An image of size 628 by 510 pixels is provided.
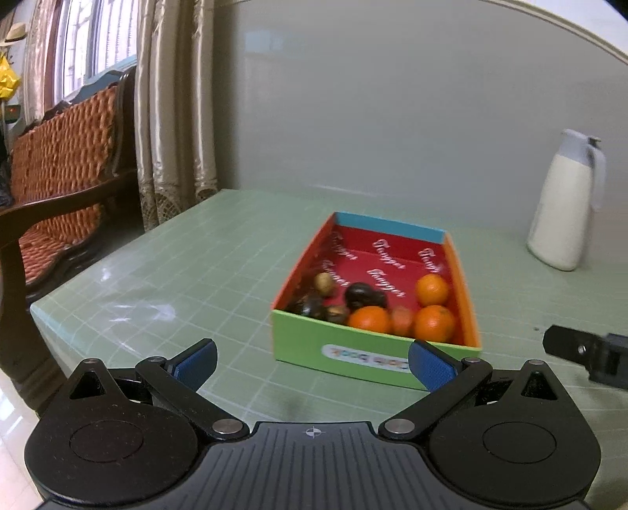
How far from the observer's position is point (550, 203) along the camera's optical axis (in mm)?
403

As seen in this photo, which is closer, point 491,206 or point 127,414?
point 127,414

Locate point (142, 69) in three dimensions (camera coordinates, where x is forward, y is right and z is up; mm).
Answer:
(485, -412, 485)

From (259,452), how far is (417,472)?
0.032 metres

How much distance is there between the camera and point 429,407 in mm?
67

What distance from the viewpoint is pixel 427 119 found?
20.18 inches

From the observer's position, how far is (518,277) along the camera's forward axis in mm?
397

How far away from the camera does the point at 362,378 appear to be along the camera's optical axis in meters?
0.231

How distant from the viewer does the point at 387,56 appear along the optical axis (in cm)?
47.4

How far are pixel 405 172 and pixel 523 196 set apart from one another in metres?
0.273

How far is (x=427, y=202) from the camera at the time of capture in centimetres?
59.5

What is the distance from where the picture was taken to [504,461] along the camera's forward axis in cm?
4.1

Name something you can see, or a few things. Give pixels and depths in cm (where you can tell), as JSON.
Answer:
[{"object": "colourful cardboard box", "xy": [353, 357], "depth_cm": 22.0}, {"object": "small tan fruit", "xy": [323, 283], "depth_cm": 31.9}, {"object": "grey lid", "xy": [573, 148]}]

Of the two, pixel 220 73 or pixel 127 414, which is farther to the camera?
pixel 220 73

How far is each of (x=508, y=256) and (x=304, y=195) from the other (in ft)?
1.561

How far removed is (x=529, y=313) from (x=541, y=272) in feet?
0.543

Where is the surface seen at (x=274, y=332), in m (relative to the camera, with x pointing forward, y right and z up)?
(0.230, -0.032, -0.048)

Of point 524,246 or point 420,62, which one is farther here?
point 524,246
